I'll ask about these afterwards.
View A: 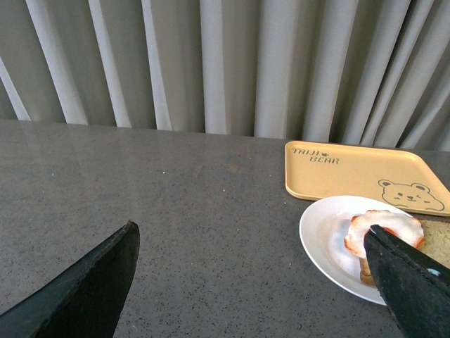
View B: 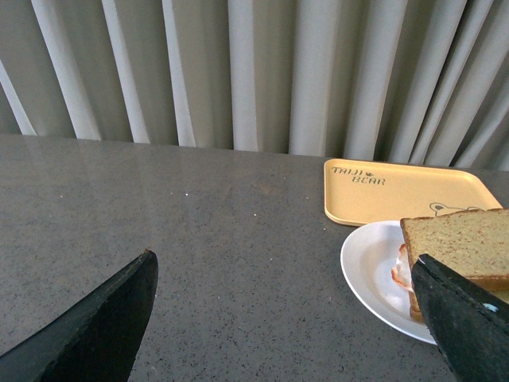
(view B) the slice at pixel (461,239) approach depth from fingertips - 22 cm
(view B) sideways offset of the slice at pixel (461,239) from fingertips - 24 cm right
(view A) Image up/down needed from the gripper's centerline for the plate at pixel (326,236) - Down
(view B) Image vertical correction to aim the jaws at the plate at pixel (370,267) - Down
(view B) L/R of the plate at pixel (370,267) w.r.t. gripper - Right
